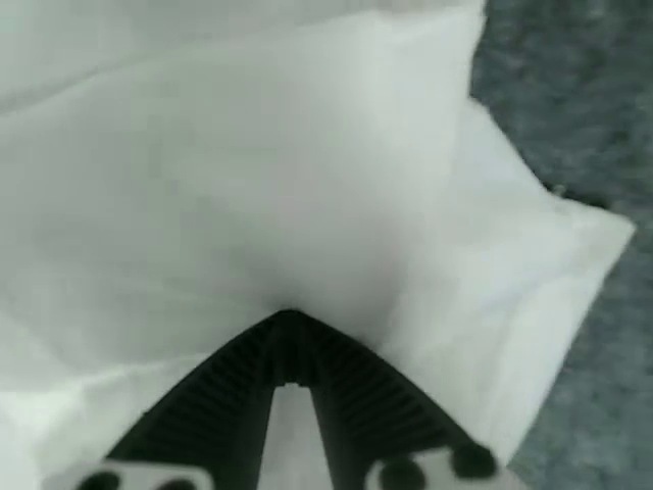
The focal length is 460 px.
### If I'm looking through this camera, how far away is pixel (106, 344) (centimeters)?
15.2

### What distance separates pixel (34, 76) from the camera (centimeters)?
10.7

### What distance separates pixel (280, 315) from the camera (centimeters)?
14.4

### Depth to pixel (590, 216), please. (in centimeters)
10.8

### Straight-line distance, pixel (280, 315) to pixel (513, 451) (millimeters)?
83

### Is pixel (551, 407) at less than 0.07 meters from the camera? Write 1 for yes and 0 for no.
0

